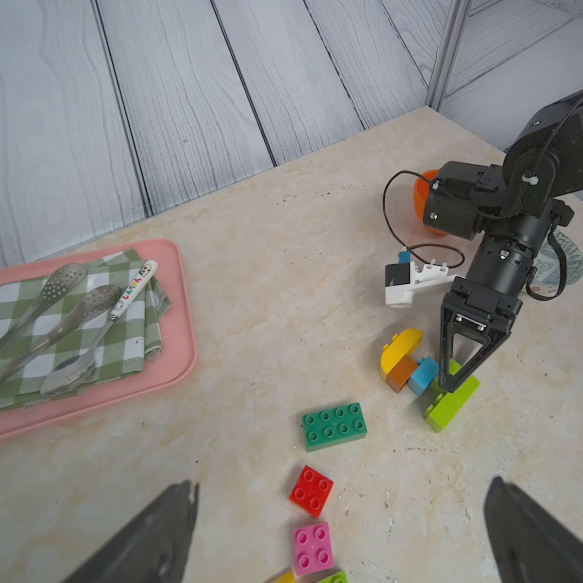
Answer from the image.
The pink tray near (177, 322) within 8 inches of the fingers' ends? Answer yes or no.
No.
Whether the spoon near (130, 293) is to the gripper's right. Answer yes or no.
No.
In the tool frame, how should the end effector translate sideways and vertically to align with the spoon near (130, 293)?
23.9 centimeters left, 7.1 centimeters down.
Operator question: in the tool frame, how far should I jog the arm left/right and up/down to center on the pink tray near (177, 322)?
18.6 centimeters left, 10.3 centimeters down.
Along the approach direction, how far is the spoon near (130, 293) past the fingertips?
28.9 centimeters forward.
